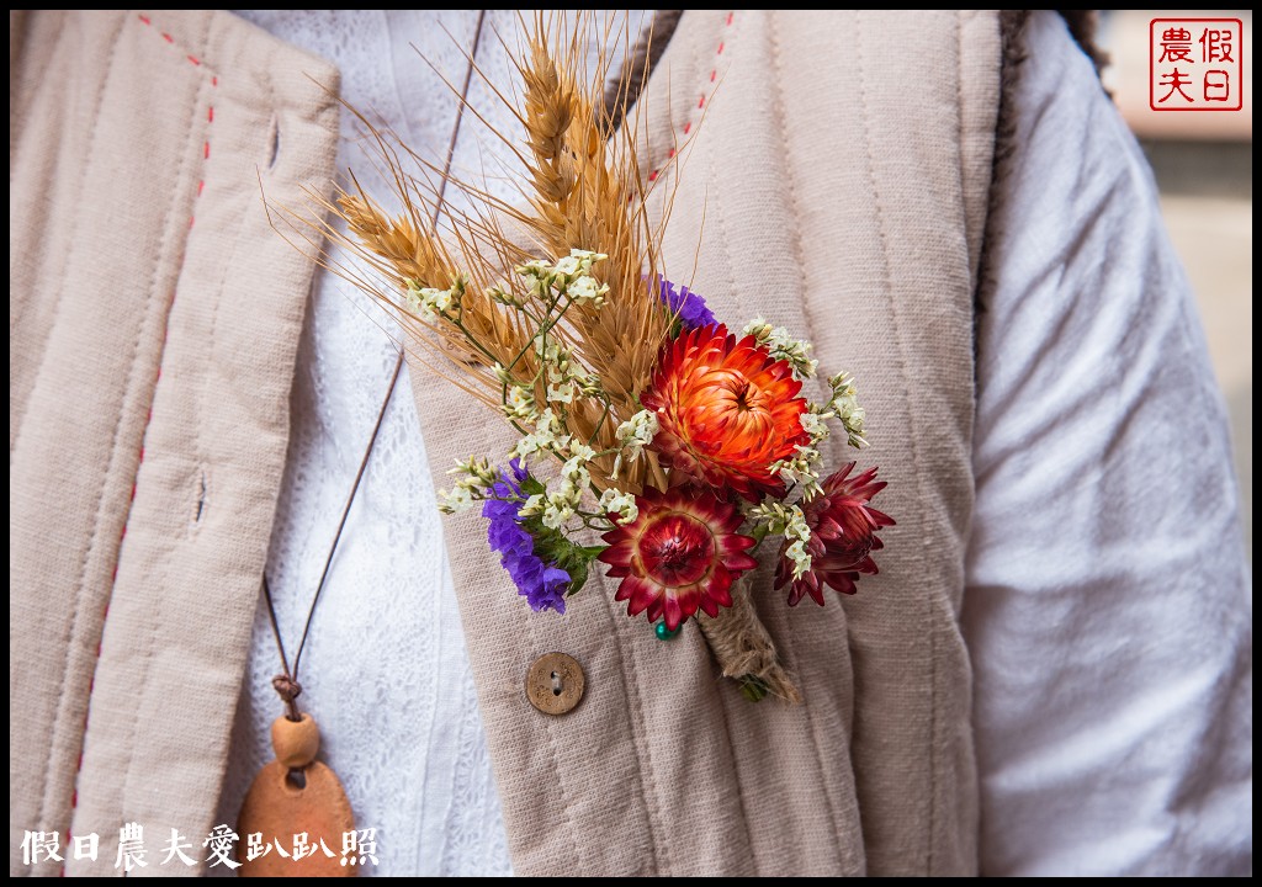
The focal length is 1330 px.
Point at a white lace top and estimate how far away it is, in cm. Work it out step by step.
Pixel: (1040, 556)
Endpoints: (282, 503), (1237, 532)
Apparent size = sqrt((1237 - 282)^2 + (532 - 503)^2) = 955 px
Physical size: about 30.9 cm
Distance = focal length * physical size / apparent size = 1330 * 30.9 / 955 = 43.0 cm
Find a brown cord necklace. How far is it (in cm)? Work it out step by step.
Pixel: (295, 736)
Endpoints: (275, 875), (483, 10)
Apparent size = sqrt((483 - 275)^2 + (875 - 10)^2) = 890 px
Physical size: about 27.2 cm
Distance = focal length * physical size / apparent size = 1330 * 27.2 / 890 = 40.6 cm
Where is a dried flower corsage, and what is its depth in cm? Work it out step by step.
Pixel: (619, 388)
Endpoints: (381, 137), (795, 696)
Apparent size = sqrt((795 - 381)^2 + (696 - 137)^2) = 696 px
Physical size: about 17.3 cm
Distance = focal length * physical size / apparent size = 1330 * 17.3 / 696 = 33.1 cm
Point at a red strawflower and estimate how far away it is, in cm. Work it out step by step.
Pixel: (726, 410)
Endpoints: (678, 338), (781, 494)
Apparent size = sqrt((781 - 678)^2 + (494 - 338)^2) = 187 px
Physical size: about 4.5 cm
Distance = focal length * physical size / apparent size = 1330 * 4.5 / 187 = 32.0 cm
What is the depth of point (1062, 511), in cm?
42.8
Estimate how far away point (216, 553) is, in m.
0.41
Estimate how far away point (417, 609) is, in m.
0.41
